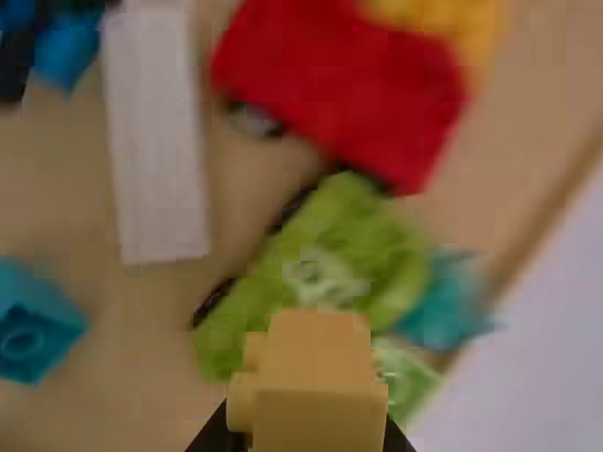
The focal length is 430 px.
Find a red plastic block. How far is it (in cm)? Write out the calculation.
Pixel: (344, 88)
Edge pixels: (234, 14), (448, 132)
Span in the image = sqrt((448 - 234)^2 + (132 - 14)^2) = 244 px
Physical span ≈ 9.0 cm
Depth = focal length * physical span / span in the image = 430 * 9.0 / 244 = 15.9 cm
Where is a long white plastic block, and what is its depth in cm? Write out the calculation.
Pixel: (155, 139)
Edge pixels: (109, 132), (201, 125)
Span in the image = sqrt((201 - 109)^2 + (132 - 125)^2) = 92 px
Physical span ≈ 3.4 cm
Depth = focal length * physical span / span in the image = 430 * 3.4 / 92 = 15.9 cm
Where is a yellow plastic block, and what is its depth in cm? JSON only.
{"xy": [316, 365], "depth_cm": 6.8}
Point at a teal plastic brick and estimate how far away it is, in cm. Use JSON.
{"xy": [17, 322], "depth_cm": 15.5}
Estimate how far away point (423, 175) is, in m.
0.164
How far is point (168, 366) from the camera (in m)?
0.181
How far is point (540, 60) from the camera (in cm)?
19.0
